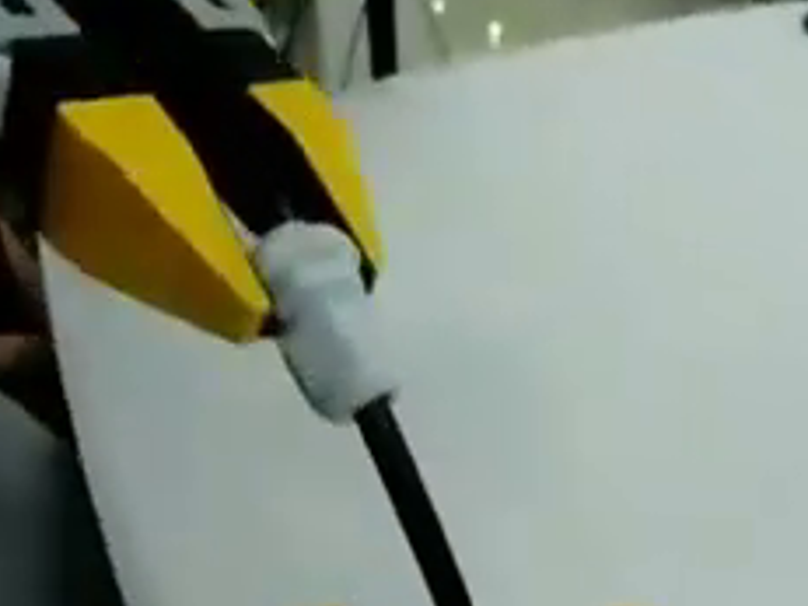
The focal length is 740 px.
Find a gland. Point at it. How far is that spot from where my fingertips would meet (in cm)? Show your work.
Where the fingertips would meet: pixel (470, 599), depth ≈ 12.5 cm
Gland: pixel (320, 331), depth ≈ 11.8 cm
Forward = object depth − fingertip depth = 11.8 − 12.5 = -0.7 cm
Right of the fingertips ≈ -2.5 cm
Down from the fingertips ≈ -5.0 cm
Total distance = √(forward² + right² + down²) = √((-0.7)² + (-2.5)² + (-5.0)²) = 5.6 cm
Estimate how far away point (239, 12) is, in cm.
16.9
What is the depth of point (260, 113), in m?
0.143
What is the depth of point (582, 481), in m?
0.345
